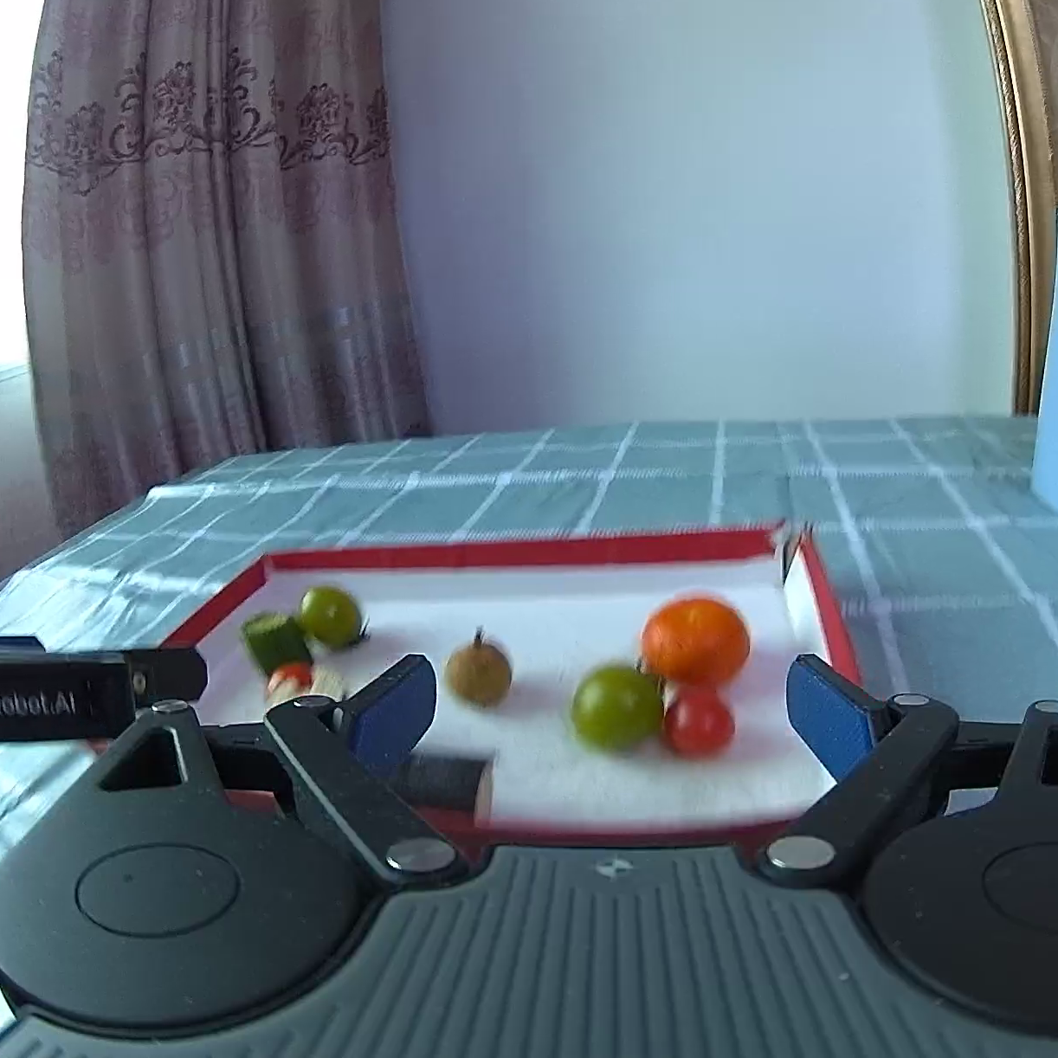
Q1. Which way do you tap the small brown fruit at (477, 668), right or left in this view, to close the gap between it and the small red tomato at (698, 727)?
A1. right

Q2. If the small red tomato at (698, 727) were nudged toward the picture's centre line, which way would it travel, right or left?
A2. left

